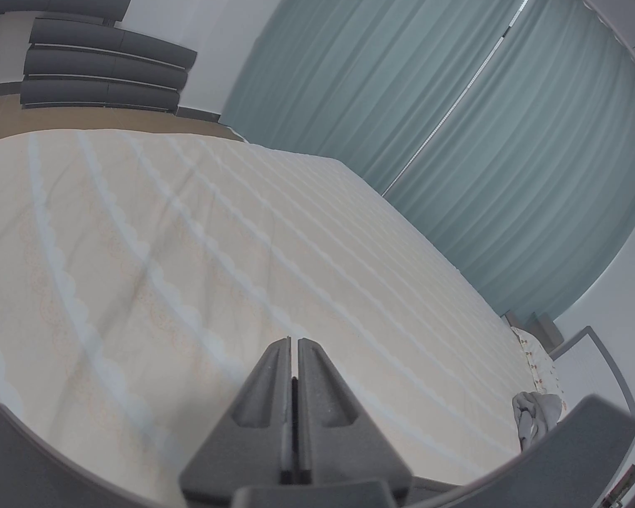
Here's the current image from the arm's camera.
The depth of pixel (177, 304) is 16 centimeters.
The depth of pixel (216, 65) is 124 centimeters.
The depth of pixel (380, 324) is 32 centimeters.
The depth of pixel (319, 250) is 35 centimeters.
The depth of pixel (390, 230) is 73 centimeters.
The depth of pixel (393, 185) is 133 centimeters.
